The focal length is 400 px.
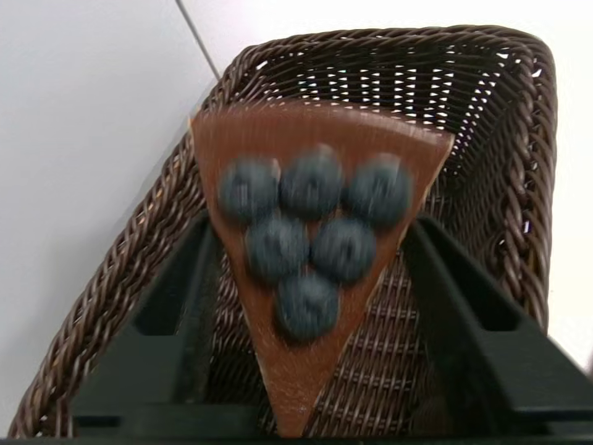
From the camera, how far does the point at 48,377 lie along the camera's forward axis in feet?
0.652

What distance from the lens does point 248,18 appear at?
15.10 inches

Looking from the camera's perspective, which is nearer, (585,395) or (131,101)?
(585,395)

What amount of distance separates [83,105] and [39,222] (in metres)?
0.096

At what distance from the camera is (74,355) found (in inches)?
8.14

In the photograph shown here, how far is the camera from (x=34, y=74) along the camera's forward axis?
273mm

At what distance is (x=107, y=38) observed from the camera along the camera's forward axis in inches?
12.23

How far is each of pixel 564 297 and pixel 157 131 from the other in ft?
1.080

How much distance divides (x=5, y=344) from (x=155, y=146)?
196 millimetres

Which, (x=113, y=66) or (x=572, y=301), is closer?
(x=572, y=301)

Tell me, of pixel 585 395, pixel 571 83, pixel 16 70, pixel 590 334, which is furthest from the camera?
pixel 571 83

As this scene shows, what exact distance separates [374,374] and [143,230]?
161 millimetres

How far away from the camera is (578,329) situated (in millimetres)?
225

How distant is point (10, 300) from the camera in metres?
0.280

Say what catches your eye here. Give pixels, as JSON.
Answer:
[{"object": "wedge", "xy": [309, 246]}]

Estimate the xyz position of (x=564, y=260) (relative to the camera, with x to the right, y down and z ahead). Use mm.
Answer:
(159, 23, 245)

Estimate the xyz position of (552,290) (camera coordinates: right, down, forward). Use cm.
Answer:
(14.8, 3.9, 23.8)

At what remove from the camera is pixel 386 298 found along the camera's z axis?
0.840 ft
